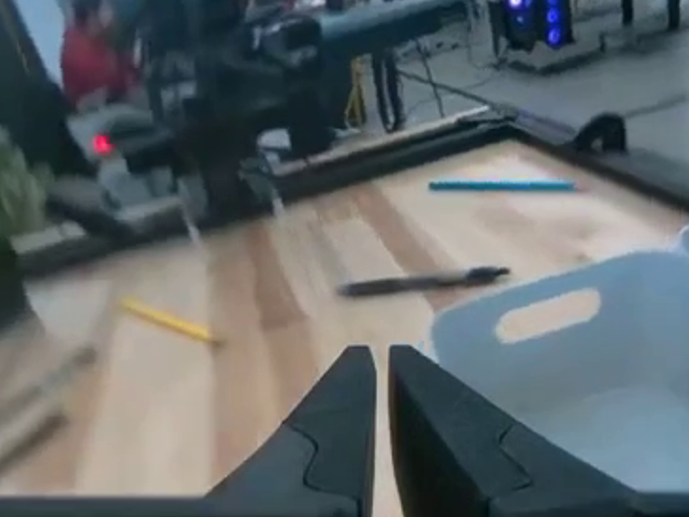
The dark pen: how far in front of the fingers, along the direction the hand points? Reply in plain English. Approximately 35.4 cm.
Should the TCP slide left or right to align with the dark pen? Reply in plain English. Right, no doubt.
